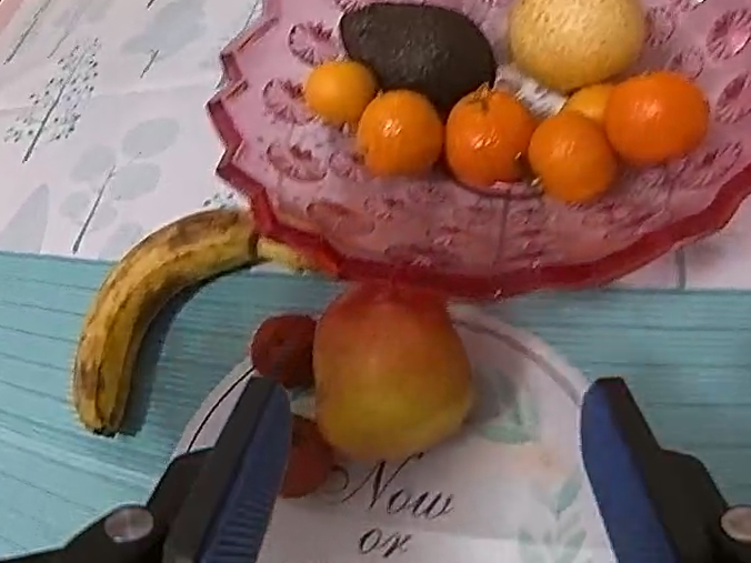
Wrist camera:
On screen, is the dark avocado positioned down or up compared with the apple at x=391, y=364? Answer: Up
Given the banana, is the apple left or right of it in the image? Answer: Right
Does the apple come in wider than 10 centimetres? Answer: No
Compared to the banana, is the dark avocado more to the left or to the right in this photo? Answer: Right
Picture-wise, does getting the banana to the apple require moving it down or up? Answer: Down
